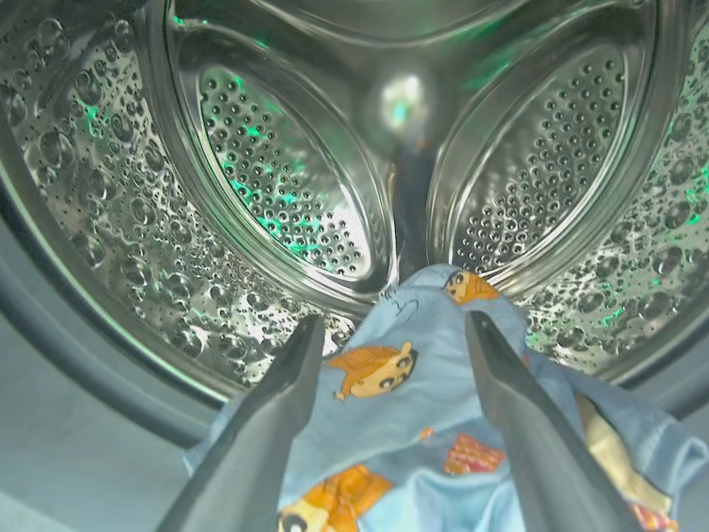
Let me know the depth of point [472, 83]. (in millimetres) Reply in plain English.
321 millimetres or so.
Depth estimate for point [385, 141], please. (in millimetres) Reply in plain English.
I'd estimate 350 millimetres.
Give the depth of point [498, 66] relative to the camera. (in millimetres) Reply in plain English.
312 millimetres from the camera.
How far does point [424, 64] lie from the point of view of this shot, in millimetres? Reply in plain English.
Close to 313 millimetres.
How far back from the lens is point [390, 71], in millimetres? Reply in plain English.
Close to 318 millimetres.
Point [427, 93] — depth, in millimetres? Reply in plain English.
Depth: 324 millimetres.
